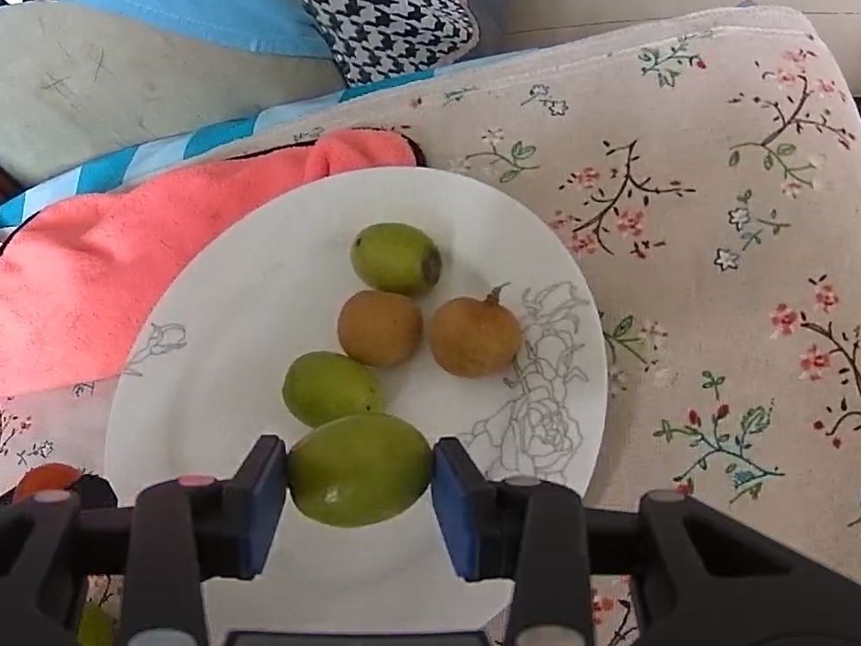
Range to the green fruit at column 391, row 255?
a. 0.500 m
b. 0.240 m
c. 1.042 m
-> b
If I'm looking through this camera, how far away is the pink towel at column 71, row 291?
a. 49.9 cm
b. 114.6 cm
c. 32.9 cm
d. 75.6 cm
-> c
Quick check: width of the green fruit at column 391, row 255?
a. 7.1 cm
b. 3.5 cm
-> b
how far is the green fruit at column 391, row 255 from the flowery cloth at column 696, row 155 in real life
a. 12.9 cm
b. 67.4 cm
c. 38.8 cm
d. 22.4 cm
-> a
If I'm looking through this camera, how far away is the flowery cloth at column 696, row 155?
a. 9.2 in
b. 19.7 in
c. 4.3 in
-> a
